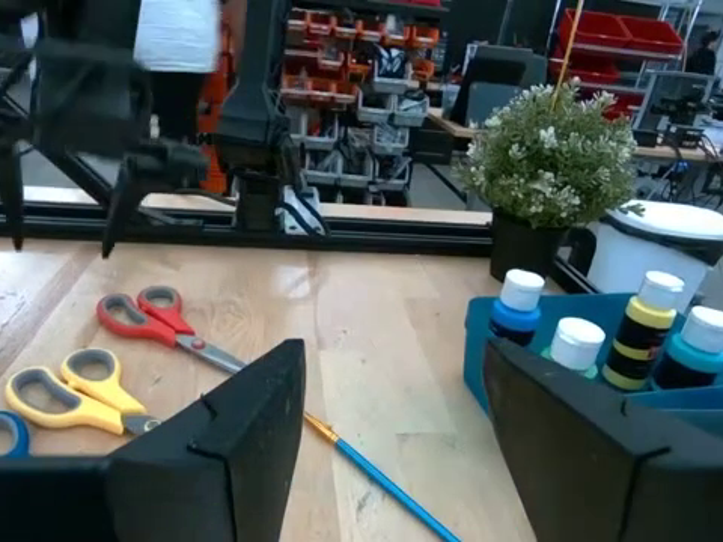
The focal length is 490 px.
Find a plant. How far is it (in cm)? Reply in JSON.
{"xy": [549, 172], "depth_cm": 47.1}
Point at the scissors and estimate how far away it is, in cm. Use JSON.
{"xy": [100, 405], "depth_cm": 32.3}
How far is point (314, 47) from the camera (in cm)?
203.0
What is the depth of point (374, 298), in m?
0.512
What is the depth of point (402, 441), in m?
0.335
